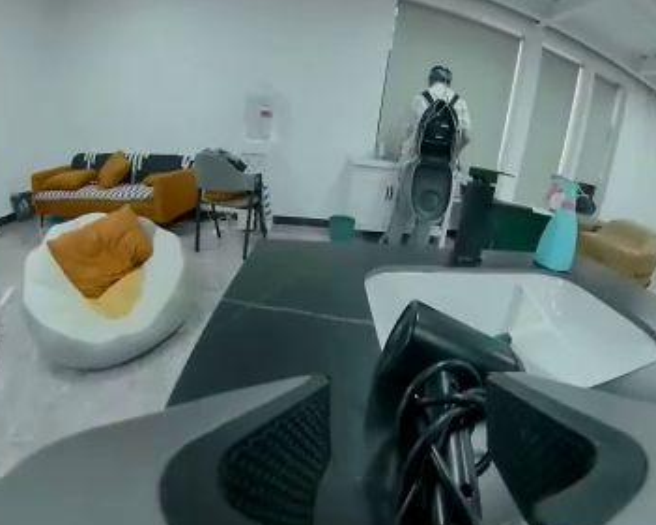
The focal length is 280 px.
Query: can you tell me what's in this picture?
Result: a gripper is over a dark countertop with a white basin, in a bright room with a beanbag, a sofa and a person facing away.
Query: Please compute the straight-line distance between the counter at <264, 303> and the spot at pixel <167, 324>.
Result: 1.3 meters
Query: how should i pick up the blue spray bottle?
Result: grip it around the body, keeping it upright
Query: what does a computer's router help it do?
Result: connect to a network or the internet
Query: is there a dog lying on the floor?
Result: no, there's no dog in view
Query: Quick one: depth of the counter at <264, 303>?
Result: 0.4 meters
